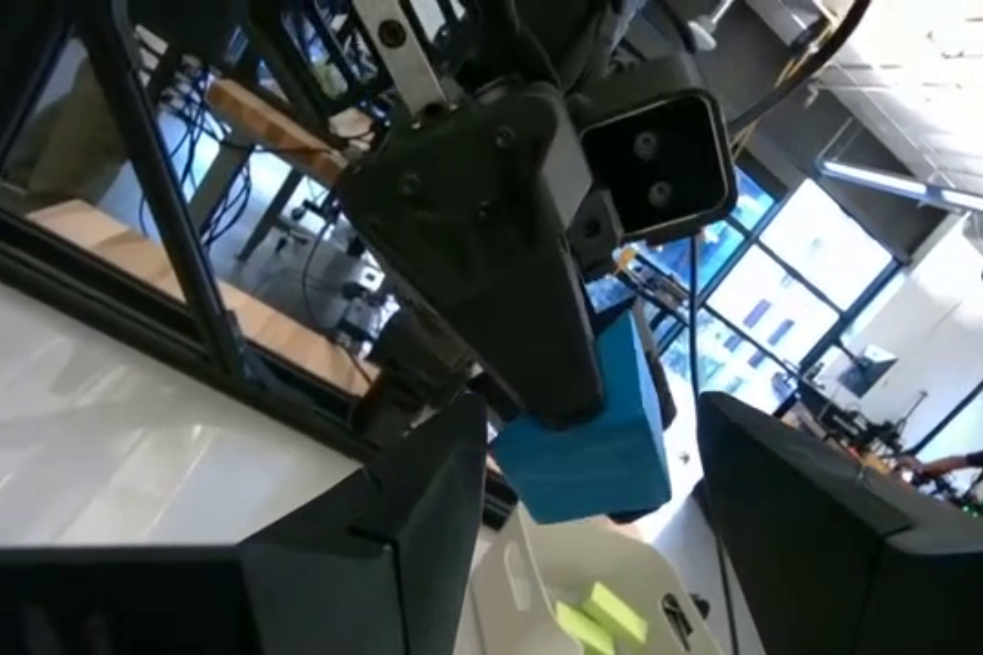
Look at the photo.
Teleop check: in the wrist view, should I jog up or down to line up with the blue block, and how far? Use a full sentence.
The gripper's vertical error to the blue block, expressed in its own frame, is 0.4 in down.
depth from camera for the blue block
Use a full sentence.
The distance from the camera to the blue block is 4.4 in.
